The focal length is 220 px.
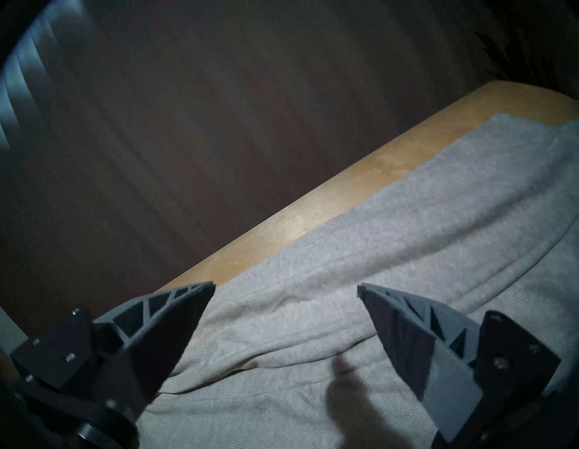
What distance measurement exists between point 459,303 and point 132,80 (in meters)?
1.17

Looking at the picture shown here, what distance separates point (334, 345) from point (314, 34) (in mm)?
948

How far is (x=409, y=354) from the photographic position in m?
0.07

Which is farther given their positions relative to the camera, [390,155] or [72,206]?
[72,206]

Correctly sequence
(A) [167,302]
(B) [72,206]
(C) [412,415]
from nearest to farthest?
(A) [167,302], (C) [412,415], (B) [72,206]

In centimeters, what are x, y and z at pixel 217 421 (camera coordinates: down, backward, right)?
(19.1, -18.0, -6.6)

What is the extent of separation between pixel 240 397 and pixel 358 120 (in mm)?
943

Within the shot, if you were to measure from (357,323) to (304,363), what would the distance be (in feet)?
0.18

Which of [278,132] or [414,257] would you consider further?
[278,132]

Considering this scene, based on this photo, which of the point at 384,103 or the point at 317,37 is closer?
the point at 317,37

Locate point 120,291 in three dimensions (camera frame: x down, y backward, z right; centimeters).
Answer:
(46.2, -134.5, -112.0)

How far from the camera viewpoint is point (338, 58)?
0.74 m

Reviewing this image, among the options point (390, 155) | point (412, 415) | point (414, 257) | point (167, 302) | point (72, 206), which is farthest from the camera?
point (72, 206)

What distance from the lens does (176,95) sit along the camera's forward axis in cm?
80.6

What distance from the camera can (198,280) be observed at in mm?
478

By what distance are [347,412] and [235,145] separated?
936 millimetres

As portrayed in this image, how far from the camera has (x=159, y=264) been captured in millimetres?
1228

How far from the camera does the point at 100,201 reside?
103.1 centimetres

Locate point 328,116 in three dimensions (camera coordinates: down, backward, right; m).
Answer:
(-0.421, -0.849, 0.167)

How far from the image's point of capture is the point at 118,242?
3.792ft

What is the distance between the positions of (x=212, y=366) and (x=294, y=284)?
12.6 centimetres

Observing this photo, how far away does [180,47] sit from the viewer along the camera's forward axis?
720 millimetres

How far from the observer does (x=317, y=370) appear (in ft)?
0.54
